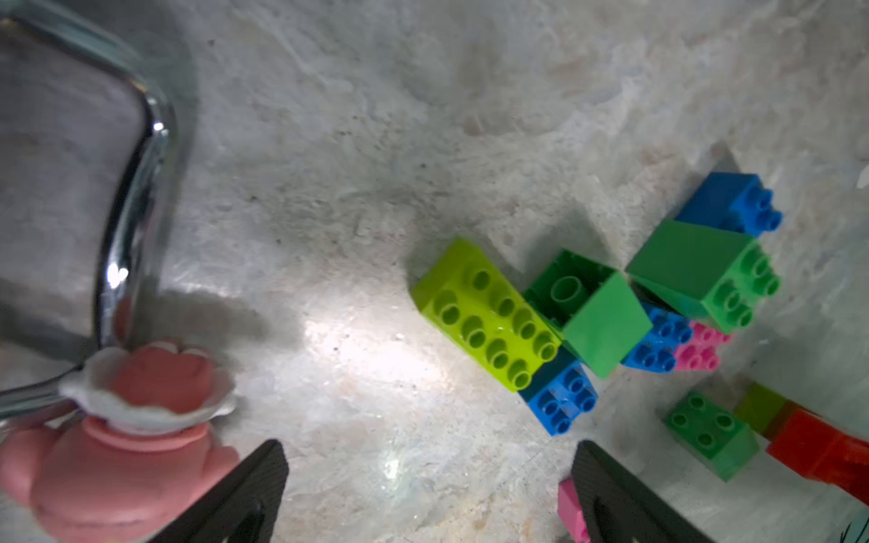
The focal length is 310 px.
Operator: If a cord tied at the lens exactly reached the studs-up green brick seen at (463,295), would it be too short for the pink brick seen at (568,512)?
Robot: Yes
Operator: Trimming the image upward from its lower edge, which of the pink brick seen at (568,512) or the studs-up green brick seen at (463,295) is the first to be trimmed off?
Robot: The pink brick
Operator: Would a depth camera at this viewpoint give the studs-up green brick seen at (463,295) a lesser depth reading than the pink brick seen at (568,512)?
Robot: Yes
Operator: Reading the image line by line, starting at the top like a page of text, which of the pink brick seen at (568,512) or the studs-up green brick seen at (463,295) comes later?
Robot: The pink brick
